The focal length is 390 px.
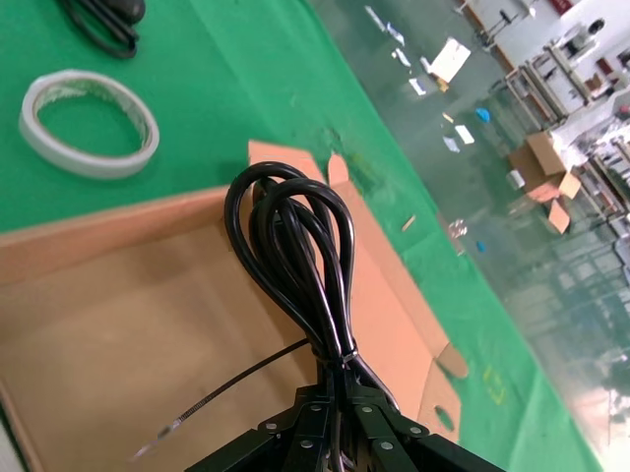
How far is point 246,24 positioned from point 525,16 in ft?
22.821

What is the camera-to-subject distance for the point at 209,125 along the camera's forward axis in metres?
0.384

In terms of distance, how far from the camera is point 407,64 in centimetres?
360.5

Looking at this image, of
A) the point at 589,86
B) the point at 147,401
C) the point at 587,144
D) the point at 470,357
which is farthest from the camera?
the point at 589,86

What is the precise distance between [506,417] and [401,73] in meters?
3.405

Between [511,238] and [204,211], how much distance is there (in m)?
3.484

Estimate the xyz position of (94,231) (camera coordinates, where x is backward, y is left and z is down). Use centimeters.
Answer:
(-22.1, 12.8, -0.4)

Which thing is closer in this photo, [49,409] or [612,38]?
[49,409]

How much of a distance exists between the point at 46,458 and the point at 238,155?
0.284 meters

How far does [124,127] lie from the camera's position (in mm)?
317

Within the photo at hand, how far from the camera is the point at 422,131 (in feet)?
10.119

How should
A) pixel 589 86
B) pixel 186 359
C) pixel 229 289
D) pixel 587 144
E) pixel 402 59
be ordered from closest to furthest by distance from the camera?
pixel 186 359 < pixel 229 289 < pixel 402 59 < pixel 587 144 < pixel 589 86

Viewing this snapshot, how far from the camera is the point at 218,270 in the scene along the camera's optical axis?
0.309m

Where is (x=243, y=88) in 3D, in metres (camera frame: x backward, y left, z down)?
(-0.449, 0.086, -0.176)

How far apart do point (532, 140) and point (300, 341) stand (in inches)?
167.79

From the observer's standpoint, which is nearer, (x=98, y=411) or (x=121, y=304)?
(x=98, y=411)

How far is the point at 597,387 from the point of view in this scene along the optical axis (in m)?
3.027

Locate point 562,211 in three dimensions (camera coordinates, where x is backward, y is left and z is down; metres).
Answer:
(-4.292, -2.756, -0.297)

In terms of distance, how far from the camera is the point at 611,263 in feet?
17.174

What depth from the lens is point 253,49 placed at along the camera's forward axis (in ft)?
1.654

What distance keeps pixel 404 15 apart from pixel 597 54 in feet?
11.547

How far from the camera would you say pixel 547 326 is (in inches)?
116.47
